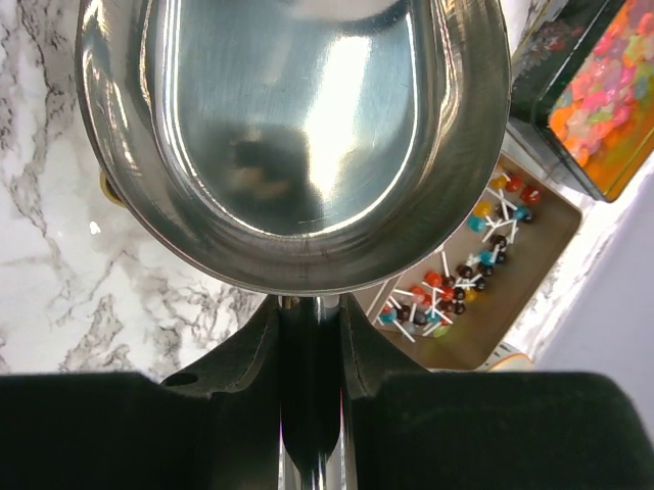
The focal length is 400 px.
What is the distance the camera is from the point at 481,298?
426 mm

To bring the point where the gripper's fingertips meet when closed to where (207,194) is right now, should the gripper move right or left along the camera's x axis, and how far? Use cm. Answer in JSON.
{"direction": "left", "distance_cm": 3.2}

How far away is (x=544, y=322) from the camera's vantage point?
0.562 metres

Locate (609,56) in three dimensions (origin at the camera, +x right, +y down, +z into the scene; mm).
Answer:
(239, -163, 339)

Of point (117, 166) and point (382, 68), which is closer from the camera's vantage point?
point (117, 166)

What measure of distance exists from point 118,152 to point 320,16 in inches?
3.01

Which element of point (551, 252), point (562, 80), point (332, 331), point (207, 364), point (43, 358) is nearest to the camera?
point (207, 364)

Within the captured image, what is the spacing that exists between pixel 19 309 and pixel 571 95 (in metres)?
0.433

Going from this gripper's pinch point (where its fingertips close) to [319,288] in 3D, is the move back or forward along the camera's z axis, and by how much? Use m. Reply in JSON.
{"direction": "back", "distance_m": 0.037}

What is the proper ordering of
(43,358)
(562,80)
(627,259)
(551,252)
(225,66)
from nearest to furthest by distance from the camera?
(225,66) < (43,358) < (562,80) < (551,252) < (627,259)

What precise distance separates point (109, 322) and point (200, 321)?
0.058 metres

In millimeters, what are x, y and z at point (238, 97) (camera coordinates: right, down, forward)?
(-29, -48, 128)

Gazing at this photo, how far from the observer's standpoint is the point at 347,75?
0.135 metres

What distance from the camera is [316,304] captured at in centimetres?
12.2

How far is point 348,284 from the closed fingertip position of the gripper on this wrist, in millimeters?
38

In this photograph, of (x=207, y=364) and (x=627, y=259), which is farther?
(x=627, y=259)

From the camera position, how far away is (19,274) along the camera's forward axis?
0.708ft

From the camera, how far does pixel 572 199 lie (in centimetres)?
44.3

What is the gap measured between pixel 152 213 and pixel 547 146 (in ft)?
0.994

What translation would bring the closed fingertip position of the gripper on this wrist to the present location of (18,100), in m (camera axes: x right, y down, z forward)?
(-0.136, -0.087, 0.032)

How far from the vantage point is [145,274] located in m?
0.250

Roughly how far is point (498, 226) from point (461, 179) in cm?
28.2

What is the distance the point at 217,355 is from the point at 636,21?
1.410 ft

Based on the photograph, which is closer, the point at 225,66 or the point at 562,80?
the point at 225,66

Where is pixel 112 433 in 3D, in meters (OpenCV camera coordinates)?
(-0.017, 0.015, 0.032)

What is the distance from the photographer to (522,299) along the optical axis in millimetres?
388

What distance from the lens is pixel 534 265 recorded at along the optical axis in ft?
1.254
